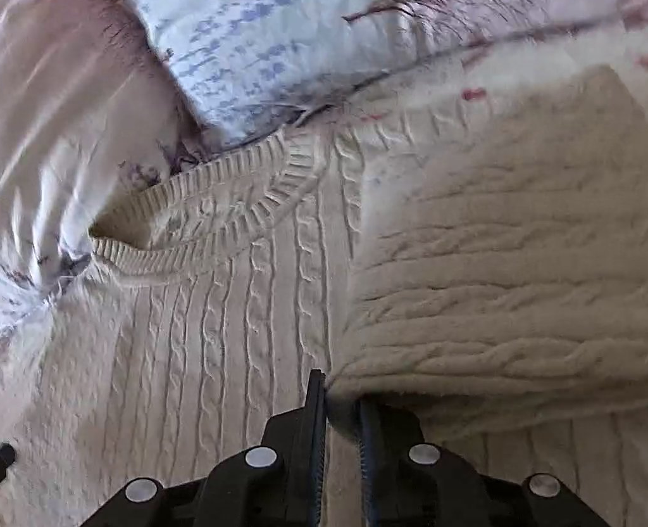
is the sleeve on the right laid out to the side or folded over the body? folded over the body
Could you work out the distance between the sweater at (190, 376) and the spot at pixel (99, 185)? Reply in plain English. The distance from the sweater at (190, 376) to the spot at pixel (99, 185) is 18.7 centimeters.
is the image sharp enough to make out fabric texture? Yes, it's a bit soft but the knit pattern is still clear.
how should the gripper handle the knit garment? gently pinch a fold, avoid snagging the knit
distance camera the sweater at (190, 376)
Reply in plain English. As far as I can tell, the sweater at (190, 376) is 18.9 centimeters from the camera.
